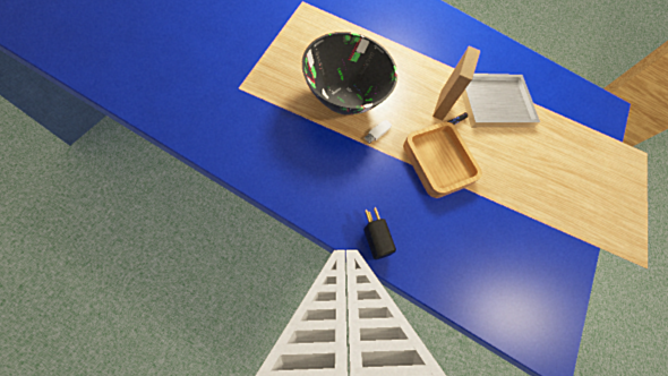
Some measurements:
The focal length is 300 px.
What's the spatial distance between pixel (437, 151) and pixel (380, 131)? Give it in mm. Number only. 93
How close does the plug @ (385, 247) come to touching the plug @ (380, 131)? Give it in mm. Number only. 112
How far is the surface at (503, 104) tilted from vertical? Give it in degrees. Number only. 90
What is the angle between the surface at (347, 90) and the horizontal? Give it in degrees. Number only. 1
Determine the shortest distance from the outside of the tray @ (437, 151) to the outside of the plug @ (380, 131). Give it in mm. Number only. 30
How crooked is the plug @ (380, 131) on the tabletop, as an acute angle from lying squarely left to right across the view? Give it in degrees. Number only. 43
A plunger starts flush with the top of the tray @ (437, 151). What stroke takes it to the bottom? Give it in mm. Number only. 14
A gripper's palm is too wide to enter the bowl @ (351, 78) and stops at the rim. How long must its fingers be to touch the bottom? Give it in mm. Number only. 61
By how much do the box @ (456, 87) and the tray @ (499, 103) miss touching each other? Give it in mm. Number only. 21
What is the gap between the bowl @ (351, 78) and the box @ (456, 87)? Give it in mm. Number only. 79
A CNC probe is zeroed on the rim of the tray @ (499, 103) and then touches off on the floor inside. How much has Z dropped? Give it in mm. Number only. 9
